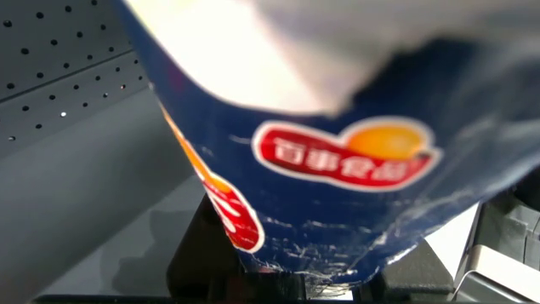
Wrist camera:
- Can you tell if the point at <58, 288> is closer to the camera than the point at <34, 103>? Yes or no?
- yes
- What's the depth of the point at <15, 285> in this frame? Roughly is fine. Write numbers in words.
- eight inches
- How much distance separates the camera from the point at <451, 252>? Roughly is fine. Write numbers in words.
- eighteen inches
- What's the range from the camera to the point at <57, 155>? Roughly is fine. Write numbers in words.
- eleven inches
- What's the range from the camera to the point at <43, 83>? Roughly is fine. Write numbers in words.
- eleven inches
